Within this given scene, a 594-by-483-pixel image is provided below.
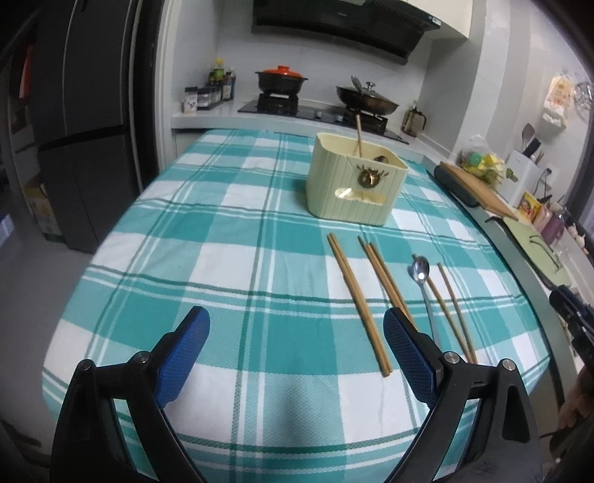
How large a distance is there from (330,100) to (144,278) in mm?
1339

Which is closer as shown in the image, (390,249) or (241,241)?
(241,241)

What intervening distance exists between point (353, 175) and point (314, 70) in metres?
1.113

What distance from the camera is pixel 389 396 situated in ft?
0.607

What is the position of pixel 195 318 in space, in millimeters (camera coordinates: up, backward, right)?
(-34, -98, -47)

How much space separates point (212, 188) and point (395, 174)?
33.8 centimetres

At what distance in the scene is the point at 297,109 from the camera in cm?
90.7

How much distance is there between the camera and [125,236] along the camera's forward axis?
28.8 cm

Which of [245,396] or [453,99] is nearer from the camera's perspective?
[245,396]

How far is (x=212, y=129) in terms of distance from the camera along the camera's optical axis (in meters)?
0.726

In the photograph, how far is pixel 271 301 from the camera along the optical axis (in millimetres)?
260

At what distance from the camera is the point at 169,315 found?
218 mm

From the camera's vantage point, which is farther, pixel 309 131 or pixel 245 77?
pixel 245 77

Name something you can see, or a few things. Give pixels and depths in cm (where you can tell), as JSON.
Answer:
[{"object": "metal spoon", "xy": [421, 273], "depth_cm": 31.7}, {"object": "dark fridge", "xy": [82, 123]}, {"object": "spoon bowl", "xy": [381, 159]}, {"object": "cream utensil holder", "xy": [355, 182], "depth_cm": 35.2}]

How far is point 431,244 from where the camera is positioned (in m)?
0.405

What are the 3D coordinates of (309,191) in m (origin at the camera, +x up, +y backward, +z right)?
(0.101, -0.422, 0.026)

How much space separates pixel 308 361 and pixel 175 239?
0.247 m

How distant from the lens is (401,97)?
1094 millimetres
